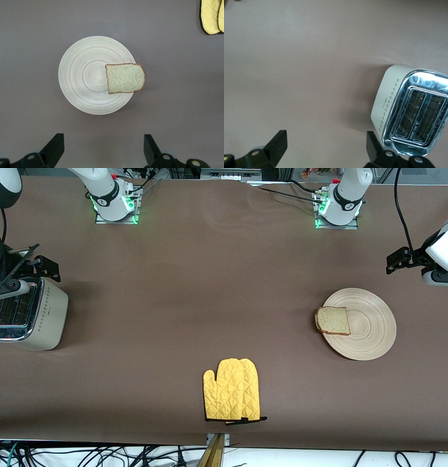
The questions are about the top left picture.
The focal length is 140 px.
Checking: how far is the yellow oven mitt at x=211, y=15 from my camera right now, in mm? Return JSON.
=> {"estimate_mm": 482}
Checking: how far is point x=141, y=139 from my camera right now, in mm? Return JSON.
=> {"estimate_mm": 603}
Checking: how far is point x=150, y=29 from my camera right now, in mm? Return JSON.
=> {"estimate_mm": 511}
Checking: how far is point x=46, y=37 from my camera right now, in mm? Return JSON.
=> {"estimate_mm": 516}
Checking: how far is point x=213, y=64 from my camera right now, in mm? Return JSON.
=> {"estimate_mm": 533}
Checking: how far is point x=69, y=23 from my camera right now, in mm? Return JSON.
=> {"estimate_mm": 508}
